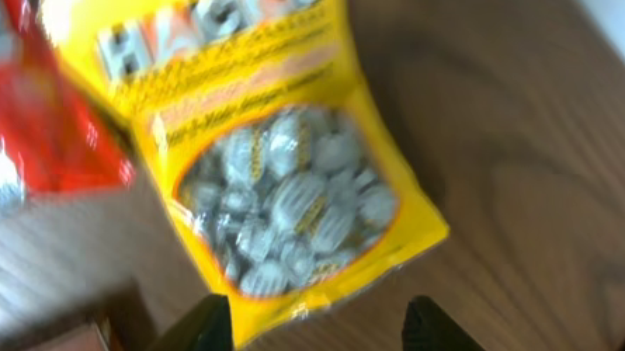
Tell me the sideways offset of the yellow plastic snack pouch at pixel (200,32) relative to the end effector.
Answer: Left: 1.7 inches
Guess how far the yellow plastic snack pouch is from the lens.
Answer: 6.7 inches
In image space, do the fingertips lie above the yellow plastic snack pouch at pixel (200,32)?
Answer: No
